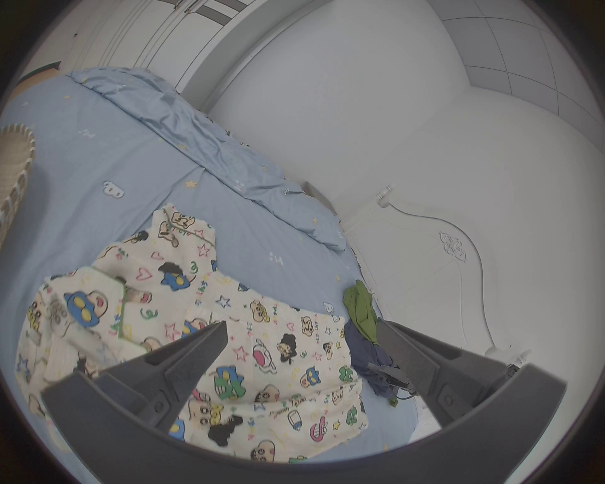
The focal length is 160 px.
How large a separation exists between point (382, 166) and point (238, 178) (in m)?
1.483

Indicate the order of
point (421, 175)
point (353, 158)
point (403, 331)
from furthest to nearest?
point (353, 158) → point (421, 175) → point (403, 331)

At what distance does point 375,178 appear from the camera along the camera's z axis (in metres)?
1.461

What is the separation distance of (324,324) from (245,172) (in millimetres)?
552

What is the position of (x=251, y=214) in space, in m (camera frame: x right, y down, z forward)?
(-0.160, -0.085, 0.495)

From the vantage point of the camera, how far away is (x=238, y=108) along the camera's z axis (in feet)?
3.564

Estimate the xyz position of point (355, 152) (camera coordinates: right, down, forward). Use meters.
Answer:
(0.542, -0.903, 1.489)

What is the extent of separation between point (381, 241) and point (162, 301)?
46.25 inches

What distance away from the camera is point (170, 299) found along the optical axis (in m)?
0.186

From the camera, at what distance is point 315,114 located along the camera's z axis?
47.96 inches

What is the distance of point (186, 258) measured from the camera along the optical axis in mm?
238

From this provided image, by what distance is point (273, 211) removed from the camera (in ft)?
1.981

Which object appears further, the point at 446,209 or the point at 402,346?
the point at 446,209

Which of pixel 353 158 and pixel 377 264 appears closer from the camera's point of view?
pixel 377 264

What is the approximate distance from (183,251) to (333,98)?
5.312ft

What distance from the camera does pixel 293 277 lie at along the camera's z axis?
1.503 ft

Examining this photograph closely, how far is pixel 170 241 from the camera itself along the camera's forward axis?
0.230 meters

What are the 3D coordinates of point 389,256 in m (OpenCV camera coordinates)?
(0.564, 0.099, 0.984)

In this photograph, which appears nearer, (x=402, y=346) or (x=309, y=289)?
(x=402, y=346)

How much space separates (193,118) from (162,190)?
384 mm

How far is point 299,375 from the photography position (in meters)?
0.259

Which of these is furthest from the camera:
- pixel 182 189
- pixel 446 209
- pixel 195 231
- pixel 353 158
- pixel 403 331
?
pixel 353 158

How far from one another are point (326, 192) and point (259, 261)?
1544 mm
